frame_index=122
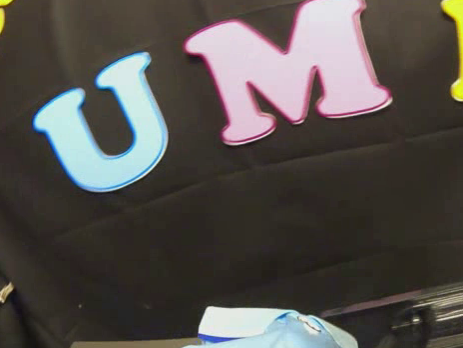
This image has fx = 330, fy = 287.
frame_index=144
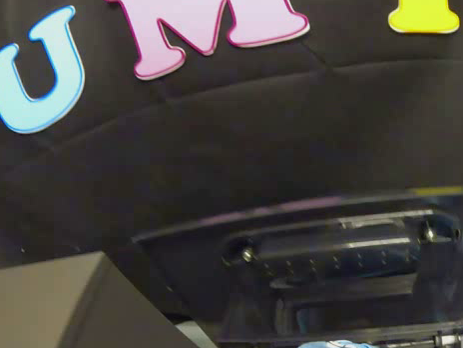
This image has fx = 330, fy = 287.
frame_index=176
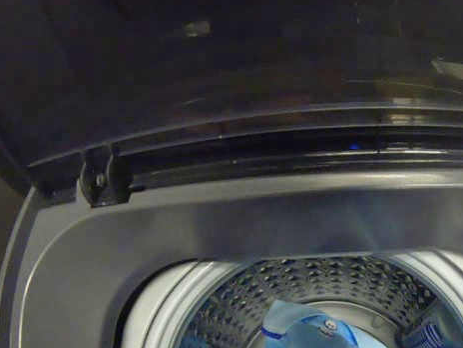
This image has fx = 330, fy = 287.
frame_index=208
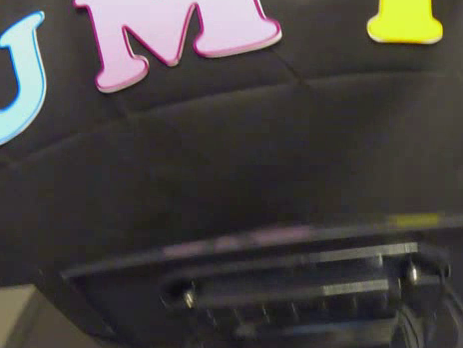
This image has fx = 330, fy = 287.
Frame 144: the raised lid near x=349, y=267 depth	244 millimetres
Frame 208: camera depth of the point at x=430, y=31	488 millimetres
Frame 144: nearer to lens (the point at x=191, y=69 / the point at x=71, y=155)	the point at x=191, y=69
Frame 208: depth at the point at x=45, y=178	696 millimetres
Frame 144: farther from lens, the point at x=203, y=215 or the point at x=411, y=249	the point at x=203, y=215
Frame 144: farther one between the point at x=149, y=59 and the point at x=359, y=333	the point at x=149, y=59
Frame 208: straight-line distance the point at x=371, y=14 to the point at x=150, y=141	496 millimetres
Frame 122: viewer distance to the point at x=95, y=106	699 millimetres
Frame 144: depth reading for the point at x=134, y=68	652 millimetres
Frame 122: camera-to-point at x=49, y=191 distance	788 millimetres
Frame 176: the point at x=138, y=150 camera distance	191 millimetres
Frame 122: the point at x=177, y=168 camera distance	747 millimetres
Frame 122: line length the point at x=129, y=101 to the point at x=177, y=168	211 millimetres
